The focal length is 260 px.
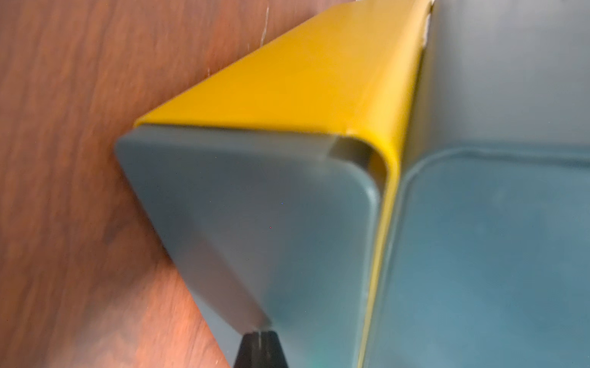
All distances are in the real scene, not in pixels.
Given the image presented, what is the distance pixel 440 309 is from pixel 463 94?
47 mm

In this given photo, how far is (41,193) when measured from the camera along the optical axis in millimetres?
56

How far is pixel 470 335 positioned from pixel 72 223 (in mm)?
105

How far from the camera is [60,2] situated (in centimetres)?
5.6

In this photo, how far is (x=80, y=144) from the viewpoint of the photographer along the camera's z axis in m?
0.062

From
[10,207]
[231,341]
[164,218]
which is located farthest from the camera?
[231,341]

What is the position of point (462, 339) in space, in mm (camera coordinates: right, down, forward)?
(41, 36, 67)

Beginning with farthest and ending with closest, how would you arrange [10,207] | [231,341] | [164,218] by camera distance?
[231,341] → [164,218] → [10,207]

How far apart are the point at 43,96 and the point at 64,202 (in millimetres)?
25

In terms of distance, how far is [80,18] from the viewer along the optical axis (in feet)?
0.195

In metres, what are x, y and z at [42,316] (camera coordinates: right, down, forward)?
(-0.067, 0.033, 0.058)

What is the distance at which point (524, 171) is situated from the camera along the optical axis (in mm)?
46

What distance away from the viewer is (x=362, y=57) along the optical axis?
8.5 cm

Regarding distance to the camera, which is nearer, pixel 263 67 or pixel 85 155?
pixel 85 155

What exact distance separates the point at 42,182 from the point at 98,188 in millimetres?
14

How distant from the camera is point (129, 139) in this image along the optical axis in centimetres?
6.6

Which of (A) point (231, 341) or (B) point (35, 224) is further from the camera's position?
(A) point (231, 341)

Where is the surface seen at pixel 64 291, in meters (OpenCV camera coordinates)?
(-0.065, 0.028, 0.063)

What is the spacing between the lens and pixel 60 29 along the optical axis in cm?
5.6

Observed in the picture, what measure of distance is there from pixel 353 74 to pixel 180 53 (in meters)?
0.061

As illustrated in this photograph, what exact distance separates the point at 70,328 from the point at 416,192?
0.097 metres

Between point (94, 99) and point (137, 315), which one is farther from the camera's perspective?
point (137, 315)

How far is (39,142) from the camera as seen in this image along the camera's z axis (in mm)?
54
